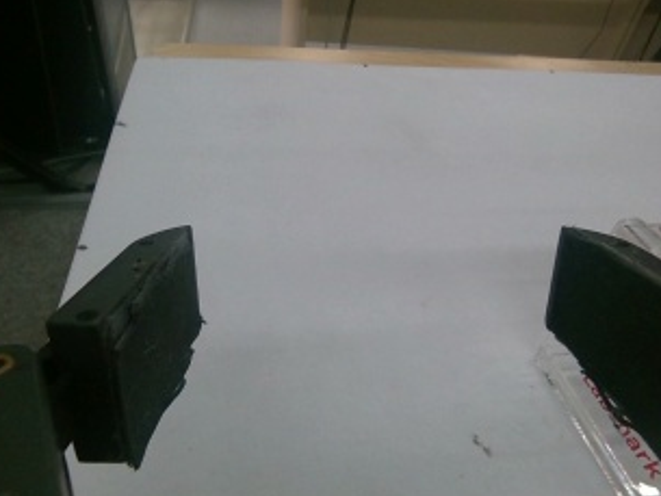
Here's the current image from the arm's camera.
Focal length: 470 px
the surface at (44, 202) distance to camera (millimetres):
1294
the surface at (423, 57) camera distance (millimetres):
526
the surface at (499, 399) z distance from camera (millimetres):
179
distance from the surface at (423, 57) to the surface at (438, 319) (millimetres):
407
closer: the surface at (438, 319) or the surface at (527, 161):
surface at (438, 319)
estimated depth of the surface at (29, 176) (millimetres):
1243
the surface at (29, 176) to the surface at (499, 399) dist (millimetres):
1400
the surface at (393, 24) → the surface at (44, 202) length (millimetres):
1200
